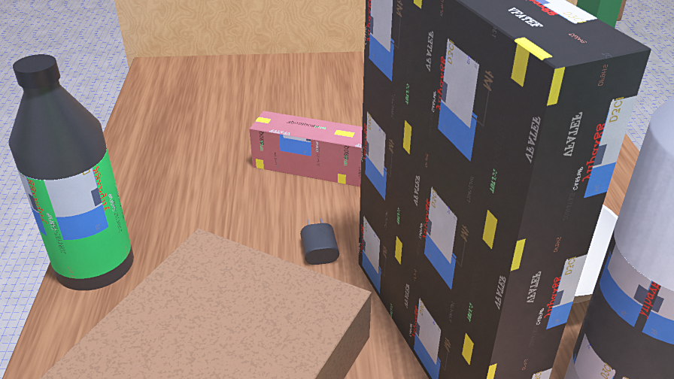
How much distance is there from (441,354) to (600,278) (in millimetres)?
121

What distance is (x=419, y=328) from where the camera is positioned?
1.639ft

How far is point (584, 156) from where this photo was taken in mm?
324

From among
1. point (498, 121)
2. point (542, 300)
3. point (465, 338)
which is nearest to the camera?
point (498, 121)

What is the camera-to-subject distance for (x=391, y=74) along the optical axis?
1.453 ft

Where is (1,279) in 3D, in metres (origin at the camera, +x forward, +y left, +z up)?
(1.685, 0.854, -0.229)

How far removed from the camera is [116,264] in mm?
581

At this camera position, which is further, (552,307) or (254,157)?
(254,157)

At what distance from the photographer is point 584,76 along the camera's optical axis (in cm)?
29.3

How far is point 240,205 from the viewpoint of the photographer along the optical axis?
26.56 inches

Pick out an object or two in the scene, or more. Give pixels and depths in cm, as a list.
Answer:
- charger [319, 243]: 59.8 cm
- bottle [68, 180]: 51.0 cm

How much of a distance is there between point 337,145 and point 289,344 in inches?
10.42

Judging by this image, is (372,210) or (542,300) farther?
(372,210)

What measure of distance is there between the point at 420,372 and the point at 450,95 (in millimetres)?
237

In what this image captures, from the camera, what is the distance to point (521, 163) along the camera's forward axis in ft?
1.06

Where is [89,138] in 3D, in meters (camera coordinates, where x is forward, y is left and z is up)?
(0.510, 0.191, 0.039)

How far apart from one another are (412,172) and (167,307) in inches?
8.18

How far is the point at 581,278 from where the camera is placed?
585 millimetres
